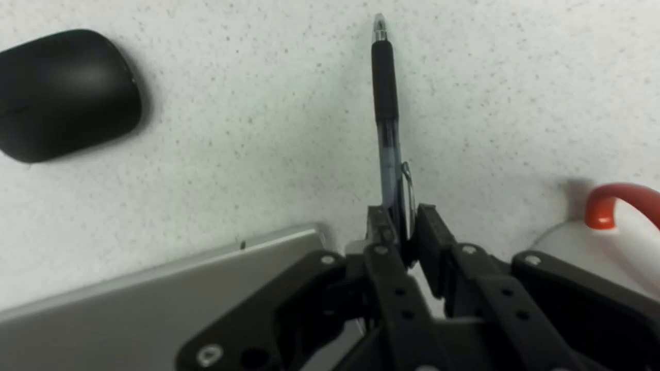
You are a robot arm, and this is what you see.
please estimate depth for the grey closed laptop at (180, 309)
If something is missing from the image, reply "unknown".
27.4 cm
Give a pixel on the white counter, and its distance along the optical axis in centimetres. If something is missing from the image, reply "unknown".
(247, 129), 23.7 cm
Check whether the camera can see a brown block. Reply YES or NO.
NO
Tell me which of the spot at pixel (376, 292) and the black mouse sits nearer to the lens. If something is missing from the image, reply "unknown".
The spot at pixel (376, 292)
